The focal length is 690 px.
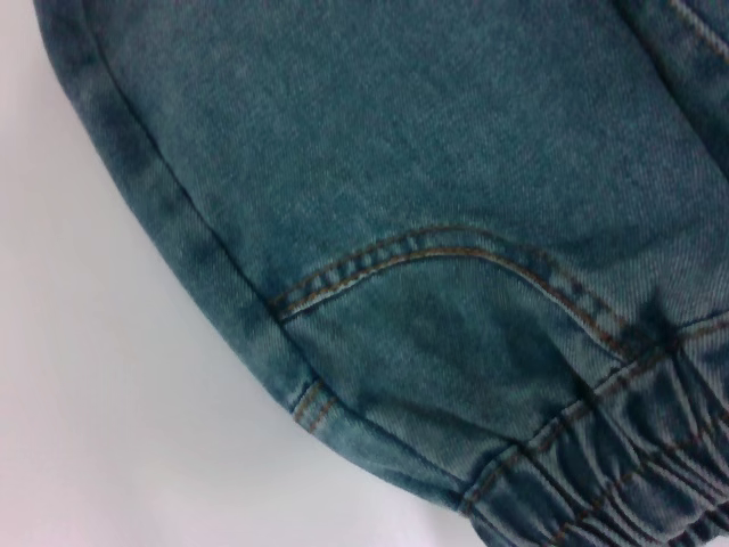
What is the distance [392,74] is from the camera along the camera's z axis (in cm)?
23.1

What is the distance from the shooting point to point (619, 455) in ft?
0.681

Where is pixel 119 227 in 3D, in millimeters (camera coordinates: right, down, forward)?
(-91, -17, 250)

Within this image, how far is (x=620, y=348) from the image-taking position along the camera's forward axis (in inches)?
8.23

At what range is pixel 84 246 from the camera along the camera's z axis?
0.252 meters

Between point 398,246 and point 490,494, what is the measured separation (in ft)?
0.273

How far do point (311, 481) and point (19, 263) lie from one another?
13.5cm

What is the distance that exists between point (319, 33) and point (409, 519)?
16.2 centimetres

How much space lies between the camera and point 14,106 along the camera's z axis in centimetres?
26.4

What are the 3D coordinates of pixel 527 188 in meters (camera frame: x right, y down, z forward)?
(0.049, -0.027, 0.219)

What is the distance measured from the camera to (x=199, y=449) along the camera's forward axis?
9.32 inches

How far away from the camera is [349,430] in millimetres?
225

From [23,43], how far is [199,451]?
0.169 meters

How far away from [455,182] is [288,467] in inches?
4.29

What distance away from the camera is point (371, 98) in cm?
23.1

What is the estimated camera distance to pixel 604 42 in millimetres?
216

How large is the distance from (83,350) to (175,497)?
6.2 centimetres

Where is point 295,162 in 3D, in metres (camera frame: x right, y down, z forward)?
(-0.026, -0.038, 0.234)
